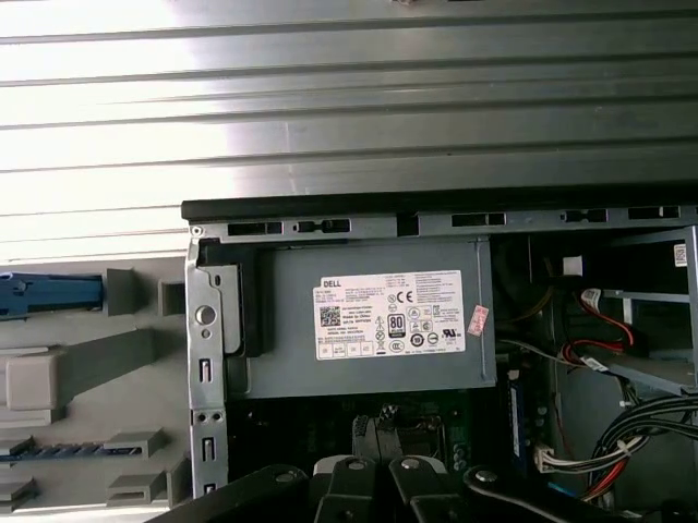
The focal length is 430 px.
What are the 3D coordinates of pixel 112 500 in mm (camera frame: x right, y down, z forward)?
(-189, 188, 342)

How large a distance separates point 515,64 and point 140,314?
15.75 inches

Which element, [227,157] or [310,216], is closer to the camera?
[310,216]

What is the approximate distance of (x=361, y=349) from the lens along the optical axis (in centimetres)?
22.2

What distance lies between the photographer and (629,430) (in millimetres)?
312

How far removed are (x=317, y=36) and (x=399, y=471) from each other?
380 millimetres

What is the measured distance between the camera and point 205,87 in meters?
0.382

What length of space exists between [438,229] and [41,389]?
228mm

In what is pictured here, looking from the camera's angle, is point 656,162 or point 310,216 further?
point 656,162

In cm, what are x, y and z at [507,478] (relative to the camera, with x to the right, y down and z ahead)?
(3.8, 5.1, 10.4)

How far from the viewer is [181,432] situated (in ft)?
1.202

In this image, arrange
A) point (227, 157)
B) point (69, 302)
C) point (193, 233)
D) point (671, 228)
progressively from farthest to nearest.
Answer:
point (227, 157) > point (69, 302) > point (671, 228) > point (193, 233)

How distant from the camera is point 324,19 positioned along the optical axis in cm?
38.5

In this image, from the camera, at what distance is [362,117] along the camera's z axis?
384 mm

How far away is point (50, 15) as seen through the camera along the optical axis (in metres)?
0.381

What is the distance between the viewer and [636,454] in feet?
1.255

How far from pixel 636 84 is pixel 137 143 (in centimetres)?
45.4

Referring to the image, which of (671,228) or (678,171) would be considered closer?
(671,228)

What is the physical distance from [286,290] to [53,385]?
13.9cm

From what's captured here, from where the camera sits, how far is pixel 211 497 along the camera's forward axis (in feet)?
0.306

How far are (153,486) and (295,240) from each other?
26.8 cm

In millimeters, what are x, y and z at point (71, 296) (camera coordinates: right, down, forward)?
(-193, 21, 297)

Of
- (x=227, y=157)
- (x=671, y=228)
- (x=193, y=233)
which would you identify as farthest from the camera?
(x=227, y=157)
